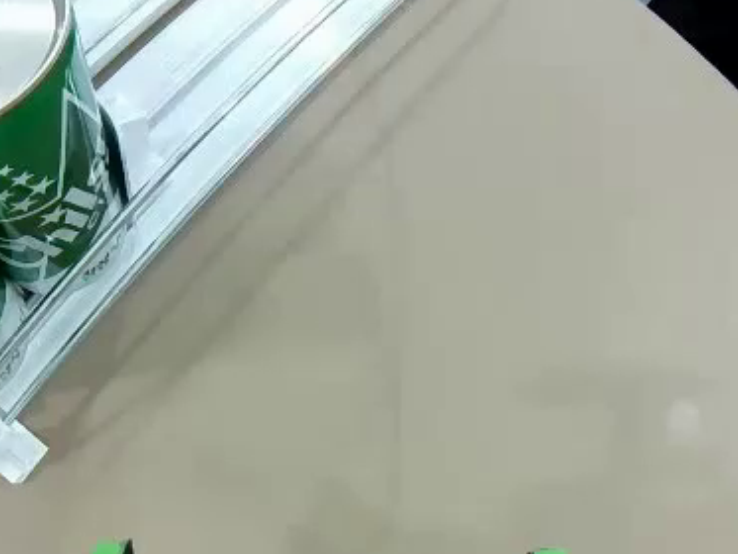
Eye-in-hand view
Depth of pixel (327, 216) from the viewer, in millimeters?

The camera is 283 mm from pixel (327, 216).

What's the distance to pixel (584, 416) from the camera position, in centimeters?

Depth: 28.5 cm.

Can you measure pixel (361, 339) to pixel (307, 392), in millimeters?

29 mm

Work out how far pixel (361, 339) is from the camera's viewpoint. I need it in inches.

About 10.7 in.

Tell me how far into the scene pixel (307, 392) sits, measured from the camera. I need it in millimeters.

Somewhere near 263 mm.

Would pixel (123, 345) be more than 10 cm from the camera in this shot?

yes

